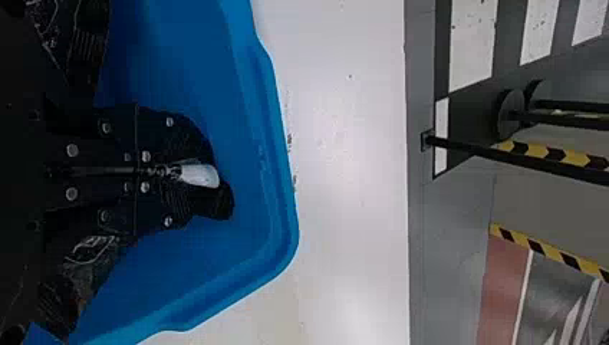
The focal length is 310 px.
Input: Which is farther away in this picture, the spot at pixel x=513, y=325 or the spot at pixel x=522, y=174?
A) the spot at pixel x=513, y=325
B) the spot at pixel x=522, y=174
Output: A
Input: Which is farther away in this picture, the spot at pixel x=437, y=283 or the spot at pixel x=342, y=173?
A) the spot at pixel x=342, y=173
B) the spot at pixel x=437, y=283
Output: B
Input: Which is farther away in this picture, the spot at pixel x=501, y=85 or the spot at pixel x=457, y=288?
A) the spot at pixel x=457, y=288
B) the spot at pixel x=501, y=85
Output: A
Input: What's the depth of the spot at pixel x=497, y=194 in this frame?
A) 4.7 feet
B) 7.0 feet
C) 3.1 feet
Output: B
